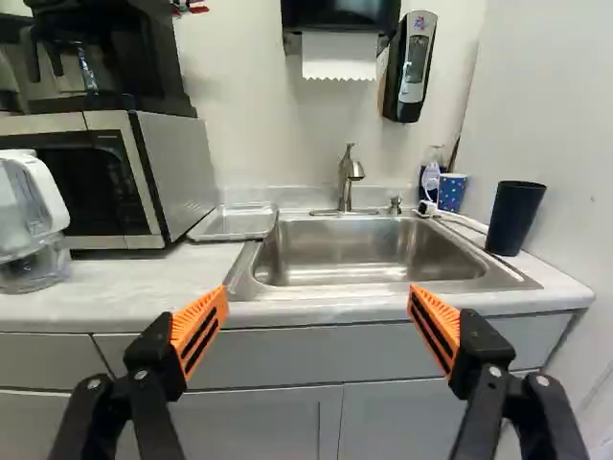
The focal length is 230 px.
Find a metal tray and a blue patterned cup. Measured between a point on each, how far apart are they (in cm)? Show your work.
Metal tray: pixel (231, 222), depth ≈ 74.1 cm
Blue patterned cup: pixel (452, 186), depth ≈ 77.3 cm
Gap in the image plane ≈ 75.1 cm
Depth gap = 77.3 - 74.1 = 3.2 cm
Total distance = √(gap in the image plane² + depth gap²) = √(75.1² + 3.2²) = 75.2 cm
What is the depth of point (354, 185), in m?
0.917
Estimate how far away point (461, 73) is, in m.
0.781
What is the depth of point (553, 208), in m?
0.499
